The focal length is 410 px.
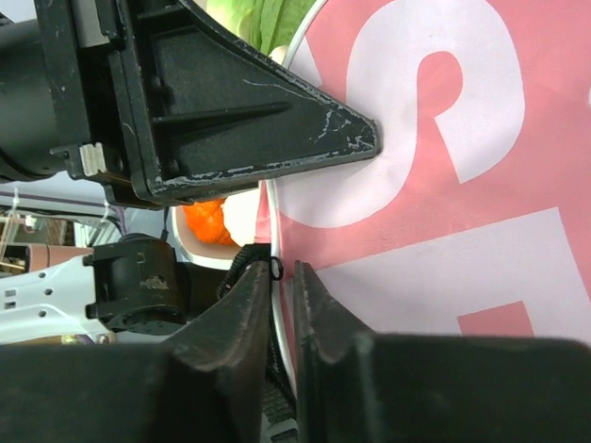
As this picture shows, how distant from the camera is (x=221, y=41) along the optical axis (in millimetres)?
140

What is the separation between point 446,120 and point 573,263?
0.236 feet

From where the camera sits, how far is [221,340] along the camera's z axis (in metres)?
0.076

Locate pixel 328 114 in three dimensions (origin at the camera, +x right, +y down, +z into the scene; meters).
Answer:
(0.013, -0.041, 0.155)

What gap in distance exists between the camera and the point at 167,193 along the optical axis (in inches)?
5.37

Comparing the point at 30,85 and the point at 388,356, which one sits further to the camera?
the point at 30,85

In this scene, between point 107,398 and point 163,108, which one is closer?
point 107,398

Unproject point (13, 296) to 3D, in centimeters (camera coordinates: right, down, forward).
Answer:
(-23.7, 6.3, 32.9)

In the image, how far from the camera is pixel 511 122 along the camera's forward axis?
162 millimetres

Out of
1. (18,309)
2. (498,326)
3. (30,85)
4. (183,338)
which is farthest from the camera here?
(18,309)

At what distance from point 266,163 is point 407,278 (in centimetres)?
7.3

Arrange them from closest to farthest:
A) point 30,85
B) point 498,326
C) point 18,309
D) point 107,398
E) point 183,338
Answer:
1. point 107,398
2. point 183,338
3. point 30,85
4. point 498,326
5. point 18,309

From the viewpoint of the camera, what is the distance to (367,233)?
6.64 inches

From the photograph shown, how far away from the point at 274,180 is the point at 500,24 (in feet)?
0.364

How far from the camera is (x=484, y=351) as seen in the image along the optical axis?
0.034 meters

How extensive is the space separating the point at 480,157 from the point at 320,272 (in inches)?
3.10

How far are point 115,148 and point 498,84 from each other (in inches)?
5.83

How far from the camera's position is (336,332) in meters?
0.082

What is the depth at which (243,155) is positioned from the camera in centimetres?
14.8

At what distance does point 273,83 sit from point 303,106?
1.4cm

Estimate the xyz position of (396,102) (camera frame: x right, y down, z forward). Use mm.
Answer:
(42, -50, 171)

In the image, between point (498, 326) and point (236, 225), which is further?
point (236, 225)

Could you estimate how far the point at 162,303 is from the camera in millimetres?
347
